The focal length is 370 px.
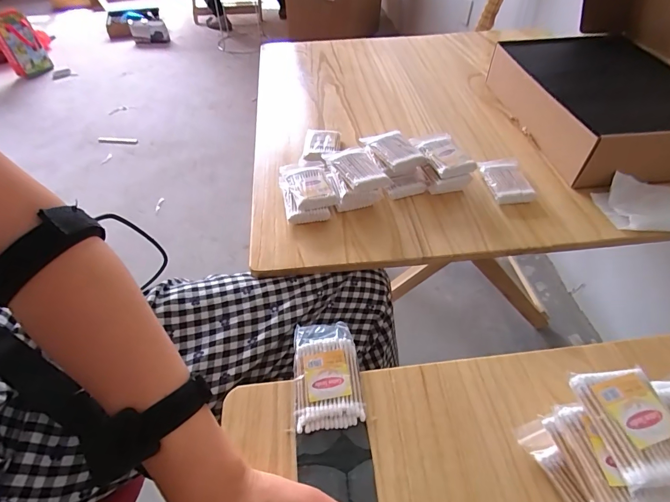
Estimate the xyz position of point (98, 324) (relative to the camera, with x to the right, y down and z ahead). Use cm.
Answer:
(-15.2, 4.7, 23.5)

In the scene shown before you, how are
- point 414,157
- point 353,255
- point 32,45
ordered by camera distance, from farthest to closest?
point 32,45
point 414,157
point 353,255

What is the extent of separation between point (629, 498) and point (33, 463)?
42.1cm

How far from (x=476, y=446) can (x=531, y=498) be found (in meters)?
0.049

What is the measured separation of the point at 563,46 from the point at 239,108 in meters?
1.452

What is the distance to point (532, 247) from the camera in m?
0.460

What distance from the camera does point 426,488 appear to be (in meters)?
0.288

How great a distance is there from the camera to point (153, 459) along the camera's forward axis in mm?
239

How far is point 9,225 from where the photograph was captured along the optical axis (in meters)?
0.213

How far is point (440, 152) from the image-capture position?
0.519 metres

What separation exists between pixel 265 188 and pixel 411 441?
37.8 centimetres

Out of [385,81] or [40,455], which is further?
[385,81]

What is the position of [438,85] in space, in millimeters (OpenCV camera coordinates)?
(217, -347, 767)

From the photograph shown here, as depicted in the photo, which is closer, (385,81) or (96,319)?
(96,319)

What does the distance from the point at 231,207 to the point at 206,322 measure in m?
0.968

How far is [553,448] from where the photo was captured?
0.957 feet

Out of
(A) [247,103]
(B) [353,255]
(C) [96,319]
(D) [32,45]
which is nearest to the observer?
(C) [96,319]

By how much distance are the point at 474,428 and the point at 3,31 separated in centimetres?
291.6

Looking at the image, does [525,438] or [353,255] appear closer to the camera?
[525,438]

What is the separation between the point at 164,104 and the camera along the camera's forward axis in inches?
74.02

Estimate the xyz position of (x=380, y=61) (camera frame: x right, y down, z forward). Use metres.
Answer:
(0.105, -0.436, 0.842)

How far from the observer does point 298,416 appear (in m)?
0.321

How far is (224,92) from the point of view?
1922 mm
